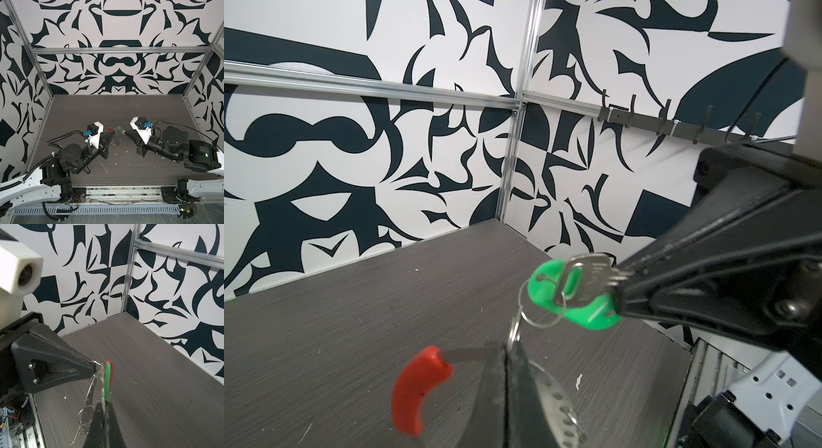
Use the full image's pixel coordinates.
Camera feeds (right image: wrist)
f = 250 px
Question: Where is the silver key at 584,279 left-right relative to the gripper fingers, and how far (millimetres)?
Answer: 32 millimetres right, roughly.

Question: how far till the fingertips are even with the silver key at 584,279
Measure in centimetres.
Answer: I'd say 1.4 centimetres.

